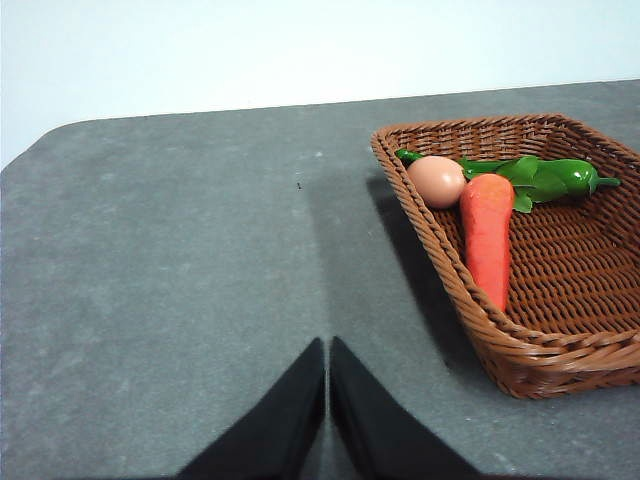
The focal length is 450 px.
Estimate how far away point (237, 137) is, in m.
0.600
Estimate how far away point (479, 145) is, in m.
0.453
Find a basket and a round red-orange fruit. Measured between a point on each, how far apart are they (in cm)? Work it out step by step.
Basket: at (440, 271), depth ≈ 24.6 cm
Round red-orange fruit: at (437, 180), depth ≈ 37.5 cm
Difference in the image plane ≈ 7.3 cm
Depth difference = 37.5 − 24.6 = 12.9 cm
Straight-line distance = √(difference in the image plane² + depth difference²) = √(7.3² + 12.9²) = 14.8 cm
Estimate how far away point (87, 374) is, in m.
0.271
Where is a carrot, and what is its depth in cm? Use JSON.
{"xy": [487, 235], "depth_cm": 30.6}
